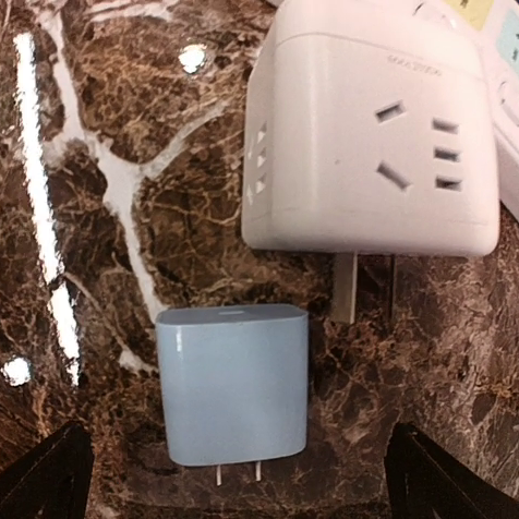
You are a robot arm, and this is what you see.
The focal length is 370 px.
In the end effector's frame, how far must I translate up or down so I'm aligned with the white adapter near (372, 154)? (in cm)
You'd move 7.6 cm up.

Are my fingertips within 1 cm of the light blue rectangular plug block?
No.

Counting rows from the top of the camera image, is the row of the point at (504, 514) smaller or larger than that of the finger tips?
The row number is larger for the point at (504, 514).

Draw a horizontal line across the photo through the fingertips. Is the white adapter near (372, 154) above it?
Yes.

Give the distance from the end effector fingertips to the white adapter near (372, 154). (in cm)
Around 8.1 cm to the white adapter near (372, 154).

